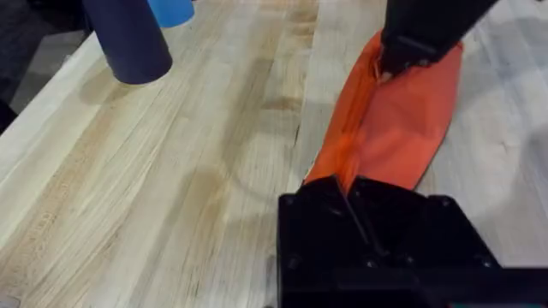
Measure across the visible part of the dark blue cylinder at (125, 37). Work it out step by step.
True span: about 6.6 cm
Opposite edges: (102, 47), (157, 24)
Span in the image = sqrt((157 - 102)^2 + (47 - 24)^2) = 60 px
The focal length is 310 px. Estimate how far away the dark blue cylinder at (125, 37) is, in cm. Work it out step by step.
Distance from the camera = focal length * true span / span in the image = 310 * 6.6 / 60 = 34.1 cm
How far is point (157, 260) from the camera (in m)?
0.255
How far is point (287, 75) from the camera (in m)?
0.386
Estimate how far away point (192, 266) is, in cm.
25.2
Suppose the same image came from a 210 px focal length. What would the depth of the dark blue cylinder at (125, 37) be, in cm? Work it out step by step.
Distance from the camera = focal length * true span / span in the image = 210 * 6.6 / 60 = 23.1 cm
